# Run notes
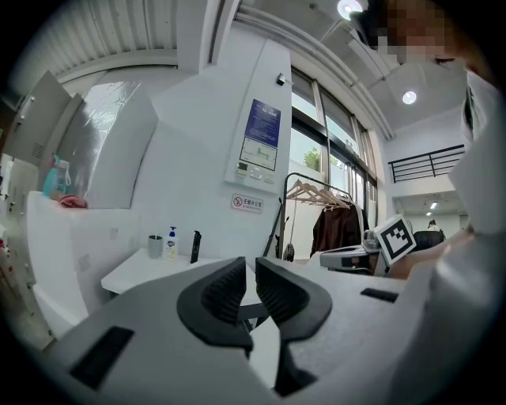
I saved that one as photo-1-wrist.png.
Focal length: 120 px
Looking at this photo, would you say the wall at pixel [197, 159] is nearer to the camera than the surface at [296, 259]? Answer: Yes
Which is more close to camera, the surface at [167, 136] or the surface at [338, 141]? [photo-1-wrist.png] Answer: The surface at [167, 136]
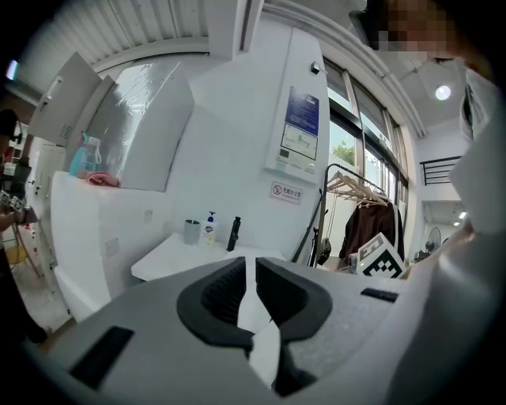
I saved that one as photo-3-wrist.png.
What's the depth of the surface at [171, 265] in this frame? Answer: 36.2 cm
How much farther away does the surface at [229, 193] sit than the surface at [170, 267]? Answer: 41.5 cm
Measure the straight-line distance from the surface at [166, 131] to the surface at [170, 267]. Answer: 66.5 cm
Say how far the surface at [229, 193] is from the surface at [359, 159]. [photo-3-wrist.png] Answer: 196.0 cm
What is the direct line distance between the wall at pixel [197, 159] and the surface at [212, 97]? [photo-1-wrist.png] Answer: 62.9 cm
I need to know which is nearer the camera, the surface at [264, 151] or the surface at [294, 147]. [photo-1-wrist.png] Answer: The surface at [264, 151]
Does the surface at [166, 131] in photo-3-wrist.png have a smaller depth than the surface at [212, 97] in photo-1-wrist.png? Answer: Yes
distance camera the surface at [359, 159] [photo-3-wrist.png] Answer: 138.2 cm
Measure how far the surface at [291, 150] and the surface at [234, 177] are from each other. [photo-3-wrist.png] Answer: 45.1 cm
